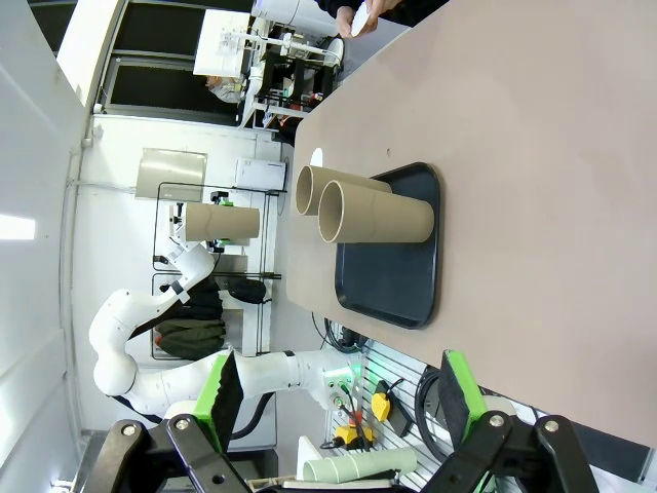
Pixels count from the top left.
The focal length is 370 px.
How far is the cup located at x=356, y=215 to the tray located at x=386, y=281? 21.5 centimeters
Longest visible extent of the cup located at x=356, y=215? 17.1 centimeters
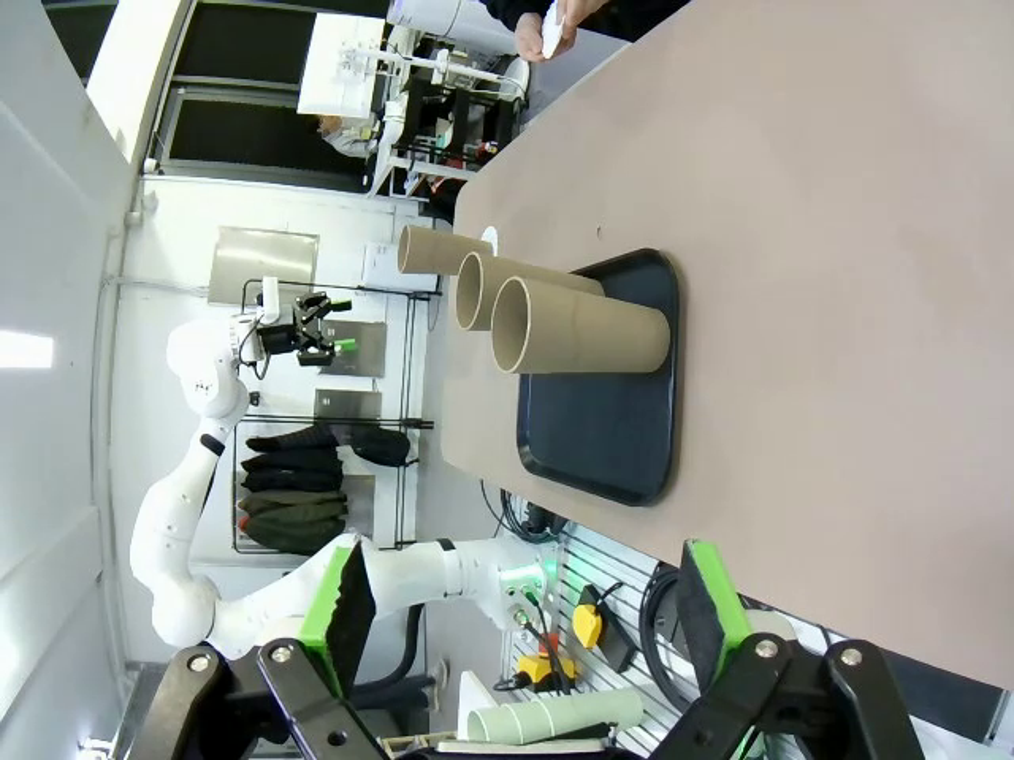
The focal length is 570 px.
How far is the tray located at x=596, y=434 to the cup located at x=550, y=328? 21.6 centimeters
